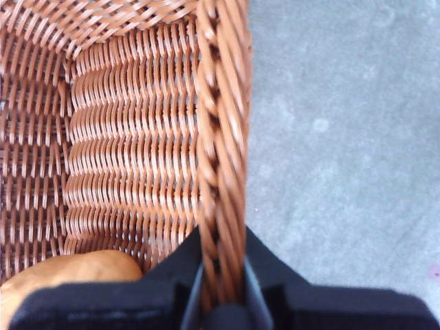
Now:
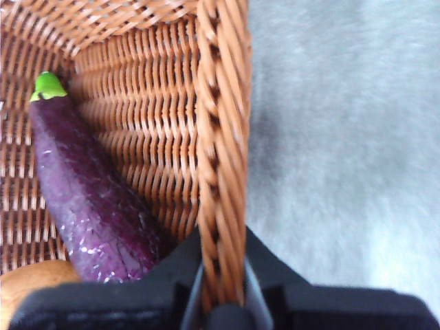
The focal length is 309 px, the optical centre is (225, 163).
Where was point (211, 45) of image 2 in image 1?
moved
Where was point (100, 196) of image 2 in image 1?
moved
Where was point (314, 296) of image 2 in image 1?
on the gripper
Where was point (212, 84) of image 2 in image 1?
moved
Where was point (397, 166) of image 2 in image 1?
out of view
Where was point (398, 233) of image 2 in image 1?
out of view
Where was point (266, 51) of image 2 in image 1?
out of view
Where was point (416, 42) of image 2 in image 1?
out of view
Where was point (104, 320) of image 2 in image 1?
on the gripper
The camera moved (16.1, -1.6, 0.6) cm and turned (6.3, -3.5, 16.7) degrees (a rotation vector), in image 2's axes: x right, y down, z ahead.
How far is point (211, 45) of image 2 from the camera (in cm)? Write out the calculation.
In image 1: it moved, so can't triangulate
Depth by eye ≈ 9.4 cm
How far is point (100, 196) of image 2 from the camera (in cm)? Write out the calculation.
In image 1: it moved, so can't triangulate
Depth by eye ≈ 16.7 cm
